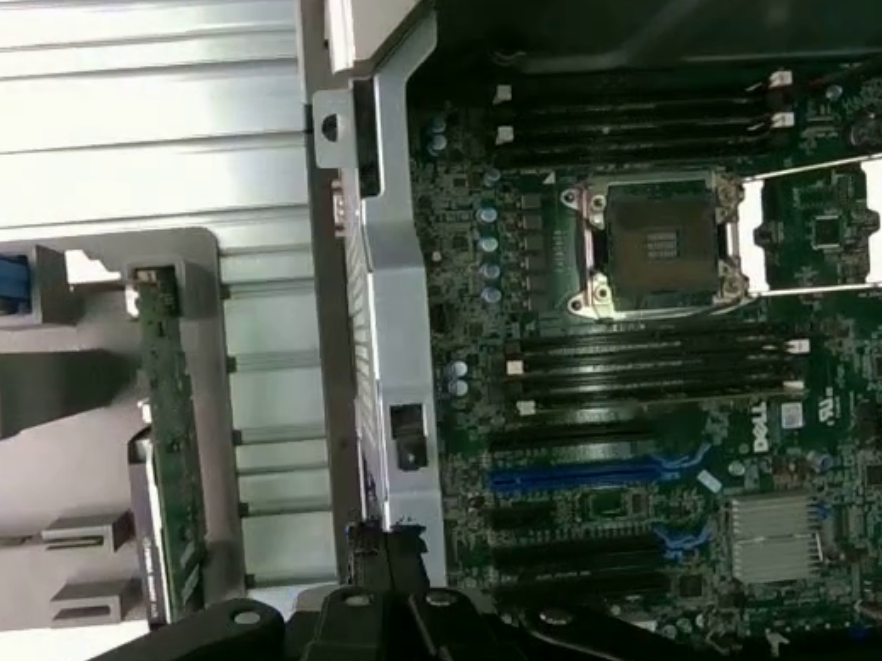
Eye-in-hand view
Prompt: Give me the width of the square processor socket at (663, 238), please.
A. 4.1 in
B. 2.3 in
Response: B

